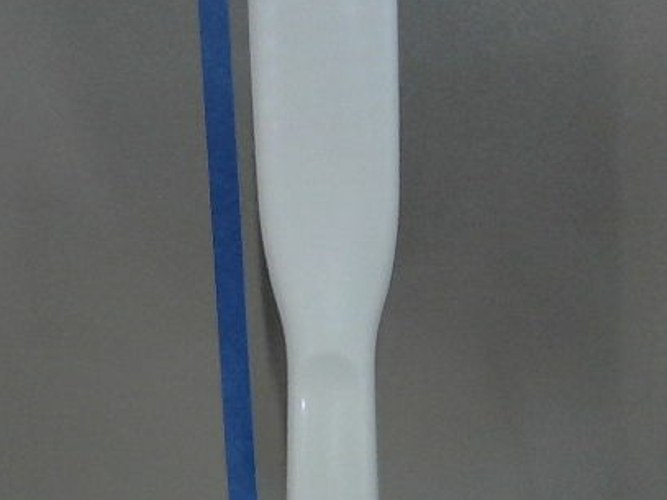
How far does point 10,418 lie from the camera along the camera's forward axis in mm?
263

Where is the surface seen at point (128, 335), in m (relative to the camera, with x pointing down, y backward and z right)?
(0.030, -0.259, -0.071)

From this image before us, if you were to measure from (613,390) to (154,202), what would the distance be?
16.6 cm

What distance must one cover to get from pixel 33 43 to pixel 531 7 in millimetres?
165

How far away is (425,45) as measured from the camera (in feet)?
0.82

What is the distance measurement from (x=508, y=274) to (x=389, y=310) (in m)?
0.04

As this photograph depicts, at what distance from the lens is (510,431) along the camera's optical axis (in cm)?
25.6

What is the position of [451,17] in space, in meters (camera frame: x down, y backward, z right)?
(-0.075, -0.249, 0.038)

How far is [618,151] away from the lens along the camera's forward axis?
25.0cm

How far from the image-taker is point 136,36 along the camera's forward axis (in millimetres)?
254

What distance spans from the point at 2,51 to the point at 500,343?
19.6 centimetres

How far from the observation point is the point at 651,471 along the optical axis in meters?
0.26

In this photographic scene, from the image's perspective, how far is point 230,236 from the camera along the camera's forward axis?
0.26m

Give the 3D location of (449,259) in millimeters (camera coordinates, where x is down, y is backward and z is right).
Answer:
(3, -254, 38)

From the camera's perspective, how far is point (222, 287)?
0.26m

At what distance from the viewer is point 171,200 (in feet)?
0.84

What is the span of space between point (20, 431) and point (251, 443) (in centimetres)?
8.3

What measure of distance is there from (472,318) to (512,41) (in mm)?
90
